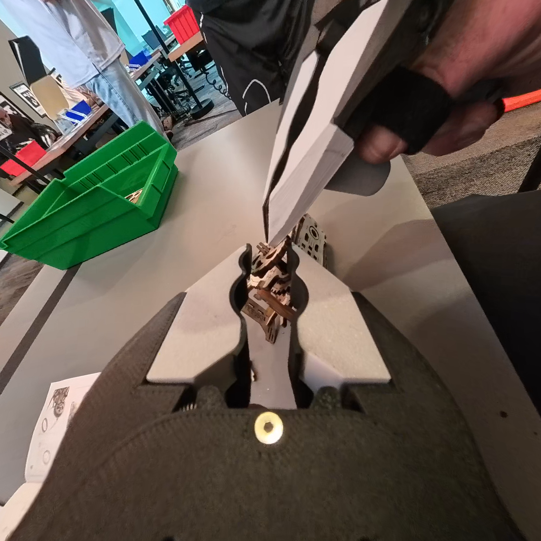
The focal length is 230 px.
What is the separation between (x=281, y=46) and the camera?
786mm

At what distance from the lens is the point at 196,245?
0.316 metres

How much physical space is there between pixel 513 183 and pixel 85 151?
8.826 ft

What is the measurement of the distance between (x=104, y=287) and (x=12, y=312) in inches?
11.76

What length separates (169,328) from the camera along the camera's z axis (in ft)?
0.254

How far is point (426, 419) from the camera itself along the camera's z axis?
0.177ft

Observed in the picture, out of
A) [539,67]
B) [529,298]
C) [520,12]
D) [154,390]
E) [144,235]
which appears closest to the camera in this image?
[154,390]

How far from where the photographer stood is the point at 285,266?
141mm

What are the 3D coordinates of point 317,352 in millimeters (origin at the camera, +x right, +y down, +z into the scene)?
(14, 25, 69)

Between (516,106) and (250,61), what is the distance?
1.200m

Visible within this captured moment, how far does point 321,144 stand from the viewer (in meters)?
0.095

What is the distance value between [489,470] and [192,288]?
16.3 cm

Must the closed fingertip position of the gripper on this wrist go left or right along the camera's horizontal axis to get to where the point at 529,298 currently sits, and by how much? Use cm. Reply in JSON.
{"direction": "right", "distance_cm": 15.4}

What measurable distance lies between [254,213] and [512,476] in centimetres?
28.8

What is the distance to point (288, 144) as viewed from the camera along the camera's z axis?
4.71 inches

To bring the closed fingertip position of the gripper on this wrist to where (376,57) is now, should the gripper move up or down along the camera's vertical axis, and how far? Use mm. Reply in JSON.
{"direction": "up", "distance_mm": 56}

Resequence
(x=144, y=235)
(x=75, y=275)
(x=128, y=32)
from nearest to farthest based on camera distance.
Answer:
(x=144, y=235)
(x=75, y=275)
(x=128, y=32)

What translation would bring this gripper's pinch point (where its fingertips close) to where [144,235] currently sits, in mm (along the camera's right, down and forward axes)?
(-221, -46, 248)

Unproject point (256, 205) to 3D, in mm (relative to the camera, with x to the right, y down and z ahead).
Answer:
(-19, -87, 304)

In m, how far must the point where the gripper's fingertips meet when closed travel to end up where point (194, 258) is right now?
0.180

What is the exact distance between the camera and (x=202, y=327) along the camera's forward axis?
78 mm

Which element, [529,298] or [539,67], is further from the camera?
[529,298]

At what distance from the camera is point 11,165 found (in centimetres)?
183.7

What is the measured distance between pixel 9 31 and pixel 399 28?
764.2cm

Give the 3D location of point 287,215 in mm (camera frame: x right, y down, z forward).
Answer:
(9, -28, 116)

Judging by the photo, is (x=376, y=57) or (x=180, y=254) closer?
(x=376, y=57)

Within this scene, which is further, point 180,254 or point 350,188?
point 180,254
